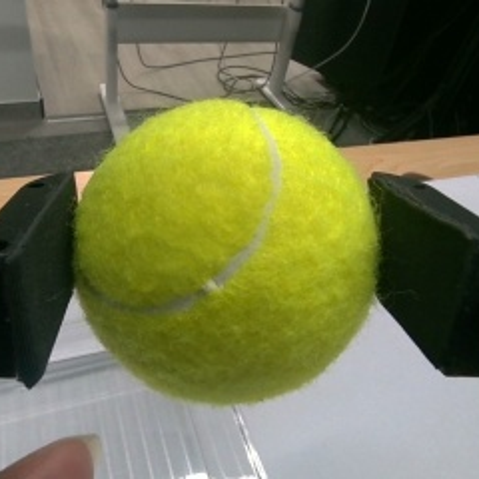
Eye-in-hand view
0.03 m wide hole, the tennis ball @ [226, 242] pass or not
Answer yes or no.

No

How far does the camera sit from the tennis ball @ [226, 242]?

Roughly 0.082 m from the viewpoint.

